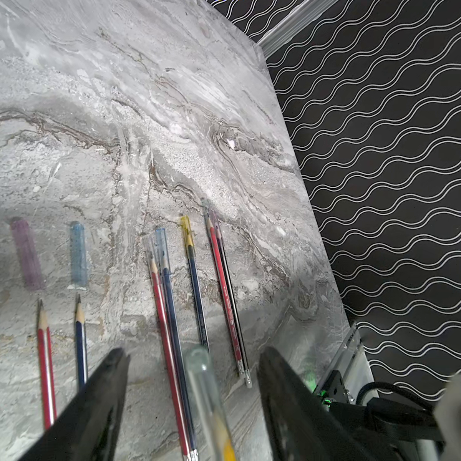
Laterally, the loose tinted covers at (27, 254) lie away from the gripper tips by 12 centimeters to the left.
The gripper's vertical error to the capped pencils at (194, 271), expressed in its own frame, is 9 centimeters down.
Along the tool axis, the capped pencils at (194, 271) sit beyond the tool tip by 17 centimeters.
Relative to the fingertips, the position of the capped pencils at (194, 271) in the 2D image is higher.
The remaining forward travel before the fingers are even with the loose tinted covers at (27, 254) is 9 centimeters.
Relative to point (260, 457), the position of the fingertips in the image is higher.
